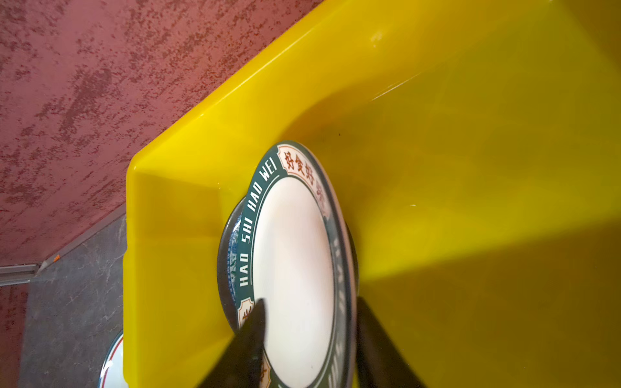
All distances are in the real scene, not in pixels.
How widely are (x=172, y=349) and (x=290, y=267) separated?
12.5 centimetres

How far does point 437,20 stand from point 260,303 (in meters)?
0.189

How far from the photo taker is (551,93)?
0.143 metres

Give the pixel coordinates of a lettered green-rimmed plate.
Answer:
(292, 255)

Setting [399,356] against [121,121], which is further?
[121,121]

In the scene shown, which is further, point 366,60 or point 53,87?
point 53,87

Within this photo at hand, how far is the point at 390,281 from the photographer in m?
0.170

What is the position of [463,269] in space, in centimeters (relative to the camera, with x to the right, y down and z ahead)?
(10.9, 5.2, 15.0)

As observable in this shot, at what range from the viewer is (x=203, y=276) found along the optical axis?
0.706ft

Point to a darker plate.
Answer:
[231,255]

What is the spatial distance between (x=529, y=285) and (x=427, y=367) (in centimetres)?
8.3

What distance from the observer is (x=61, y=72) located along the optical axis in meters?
0.191

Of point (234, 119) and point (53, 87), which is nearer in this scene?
point (234, 119)

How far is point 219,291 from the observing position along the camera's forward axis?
218 millimetres

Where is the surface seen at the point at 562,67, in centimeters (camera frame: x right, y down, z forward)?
(16.9, -7.5, 14.3)

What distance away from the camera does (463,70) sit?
16.8cm

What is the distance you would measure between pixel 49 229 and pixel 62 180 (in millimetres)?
219

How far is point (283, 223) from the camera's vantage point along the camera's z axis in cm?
15.2

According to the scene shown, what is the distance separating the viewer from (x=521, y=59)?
6.03 inches
